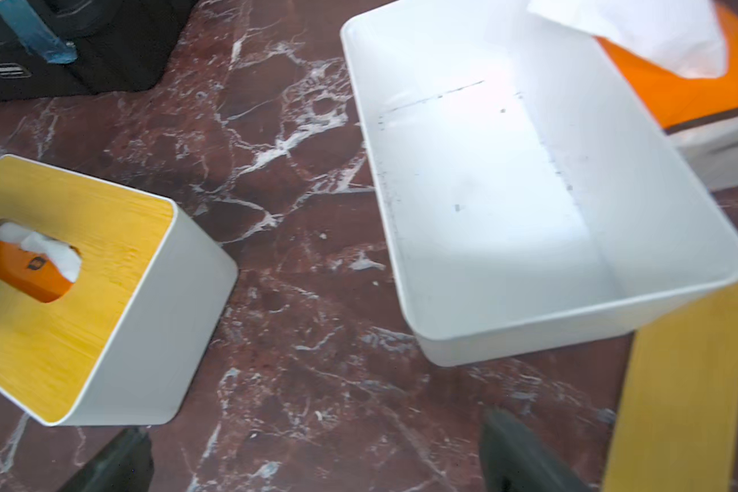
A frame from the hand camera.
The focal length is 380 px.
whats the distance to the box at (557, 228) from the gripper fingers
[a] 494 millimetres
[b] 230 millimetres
b
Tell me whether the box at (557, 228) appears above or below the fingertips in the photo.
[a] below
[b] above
b
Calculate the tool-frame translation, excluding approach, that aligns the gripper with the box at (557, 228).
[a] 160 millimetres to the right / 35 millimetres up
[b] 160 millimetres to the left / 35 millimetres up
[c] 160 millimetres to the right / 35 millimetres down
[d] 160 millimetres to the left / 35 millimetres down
c
